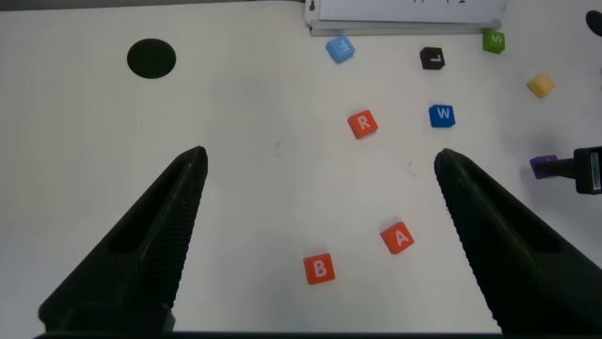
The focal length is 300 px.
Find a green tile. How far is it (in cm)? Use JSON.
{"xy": [493, 40], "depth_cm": 48.9}
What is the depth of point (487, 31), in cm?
49.8
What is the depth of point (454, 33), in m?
0.493
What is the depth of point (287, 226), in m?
0.364
